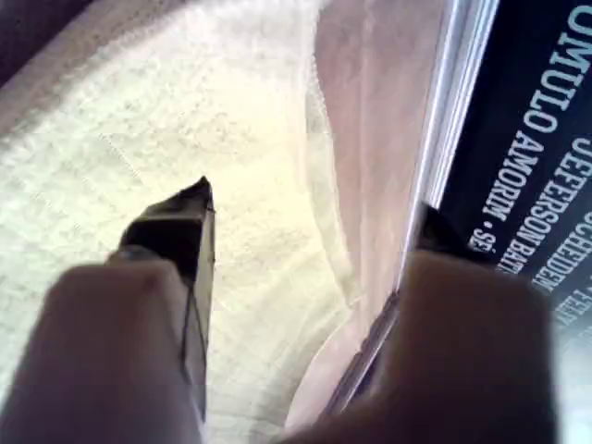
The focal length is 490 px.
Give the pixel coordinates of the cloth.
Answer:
(140, 121)

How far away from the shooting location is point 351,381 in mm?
650
